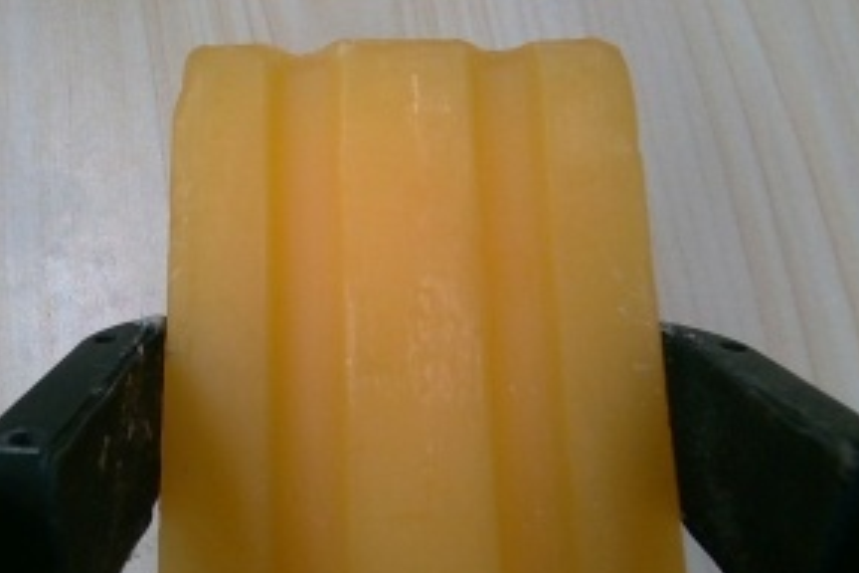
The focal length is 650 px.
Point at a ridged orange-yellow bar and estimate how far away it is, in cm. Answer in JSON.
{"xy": [419, 484], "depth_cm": 8.9}
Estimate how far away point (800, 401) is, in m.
0.071
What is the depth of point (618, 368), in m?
0.078
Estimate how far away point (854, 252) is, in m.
0.181
